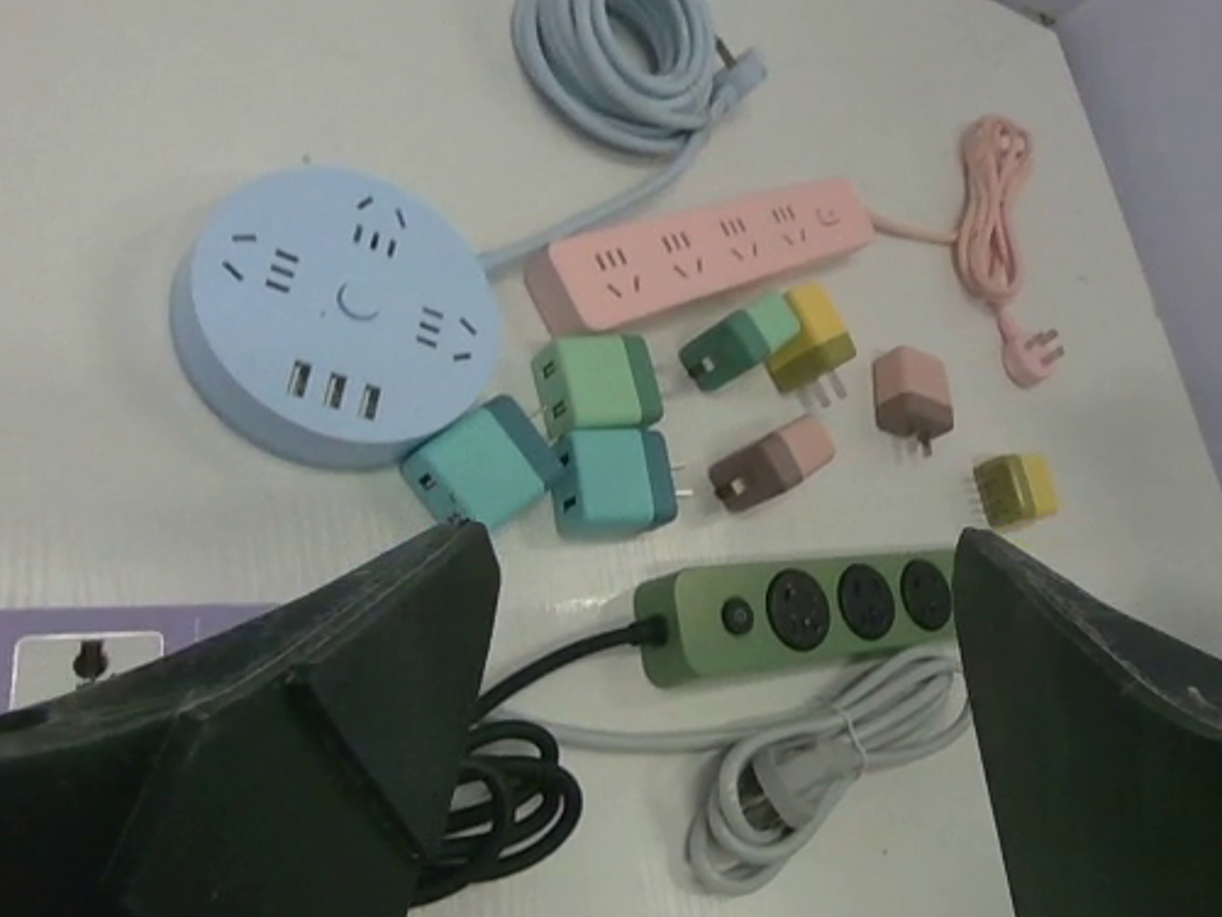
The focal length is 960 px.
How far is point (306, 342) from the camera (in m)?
0.32
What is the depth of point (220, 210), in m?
0.32
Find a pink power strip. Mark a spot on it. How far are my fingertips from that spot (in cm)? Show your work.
Where the fingertips would meet: pixel (720, 540), depth ≈ 15.0 cm
Pink power strip: pixel (596, 281), depth ≈ 41.4 cm
Ahead = object depth − fingertip depth = 41.4 − 15.0 = 26.4 cm
Right of the fingertips ≈ -6.2 cm
Down from the fingertips ≈ -8.3 cm
Distance = √(ahead² + right² + down²) = √(26.4² + (-6.2)² + (-8.3)²) = 28.4 cm
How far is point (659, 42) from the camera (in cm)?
50.7
